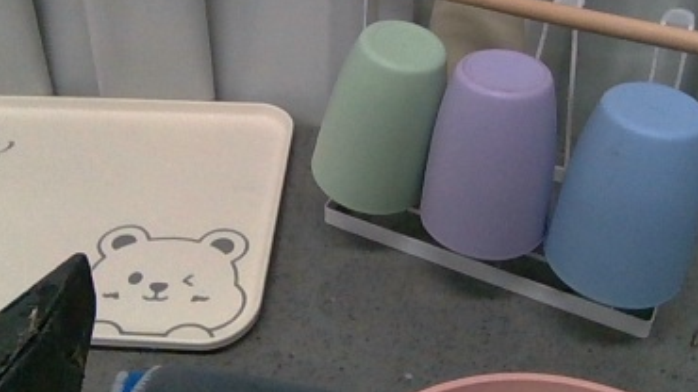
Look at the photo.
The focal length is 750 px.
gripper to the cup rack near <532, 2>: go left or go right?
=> right
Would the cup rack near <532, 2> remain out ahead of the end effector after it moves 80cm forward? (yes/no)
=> no
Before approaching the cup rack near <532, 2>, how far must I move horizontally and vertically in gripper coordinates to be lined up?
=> right by 12.0cm and down by 10.9cm
